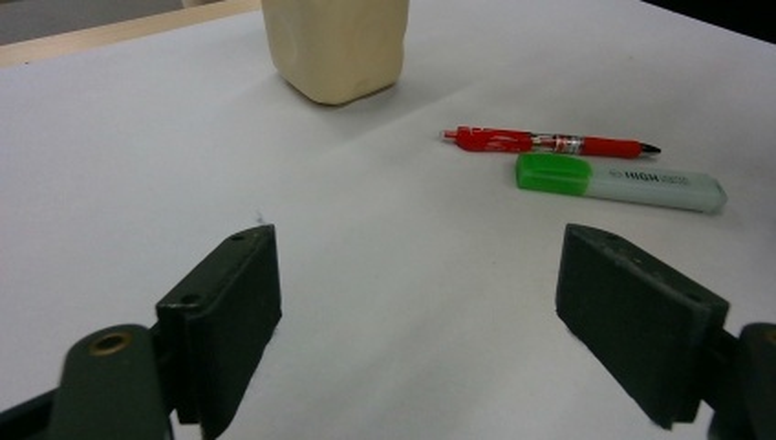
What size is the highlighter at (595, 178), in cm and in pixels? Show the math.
Real size ≈ 12.1 cm
Edges: (516, 168), (725, 196)
Size in the image = √((725 - 516)² + (196 - 168)²) = 211 px
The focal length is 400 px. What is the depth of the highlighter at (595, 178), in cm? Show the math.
Distance from the camera = focal length · real size / size in the image = 400 · 12.1 / 211 = 22.9 cm
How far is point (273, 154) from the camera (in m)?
0.25
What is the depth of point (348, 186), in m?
0.24
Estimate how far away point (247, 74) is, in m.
0.32
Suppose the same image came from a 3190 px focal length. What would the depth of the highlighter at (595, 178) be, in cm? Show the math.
Distance from the camera = focal length · real size / size in the image = 3190 · 12.1 / 211 = 182.9 cm
